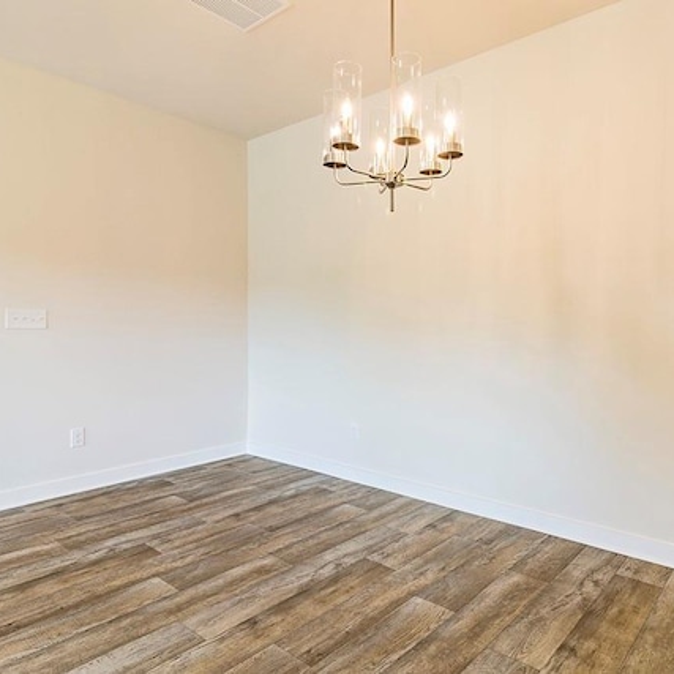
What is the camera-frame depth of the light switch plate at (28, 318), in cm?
328.1
